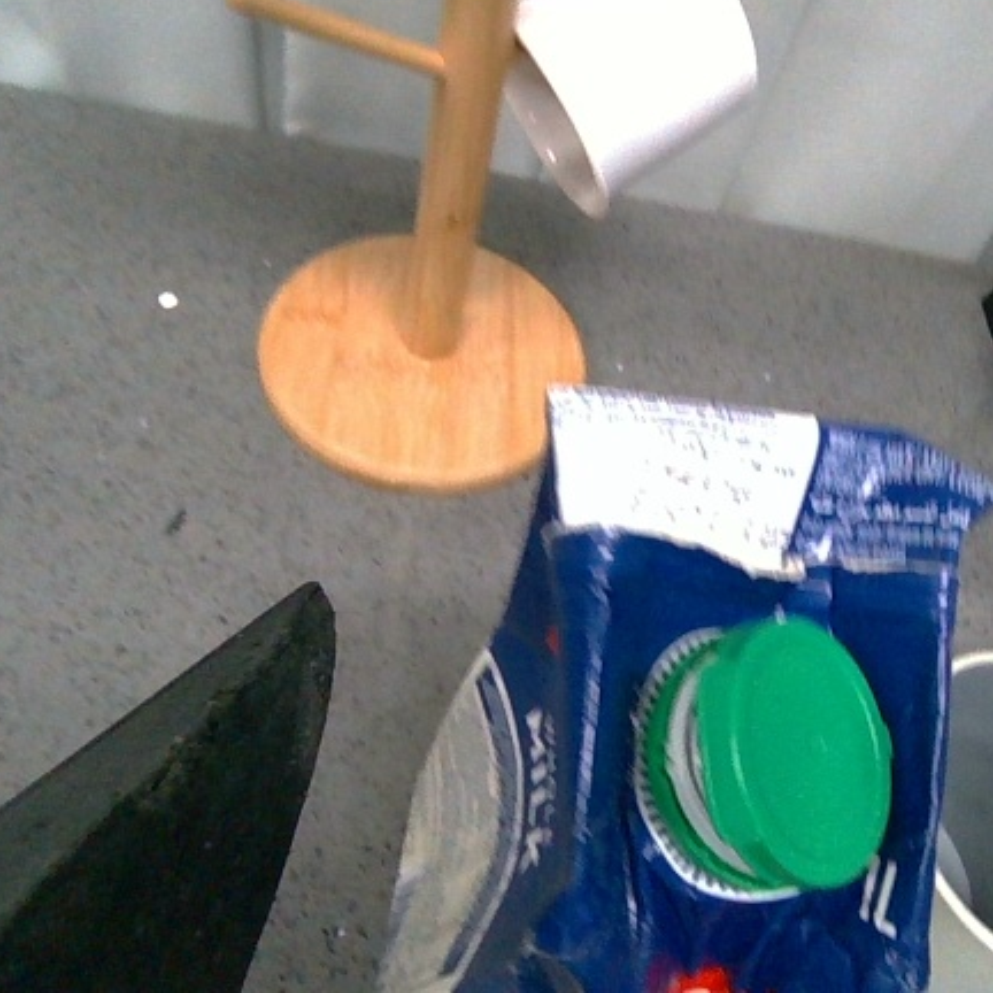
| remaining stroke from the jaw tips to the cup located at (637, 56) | 0.22m |
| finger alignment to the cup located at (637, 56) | left: 0.01m, up: 0.04m |
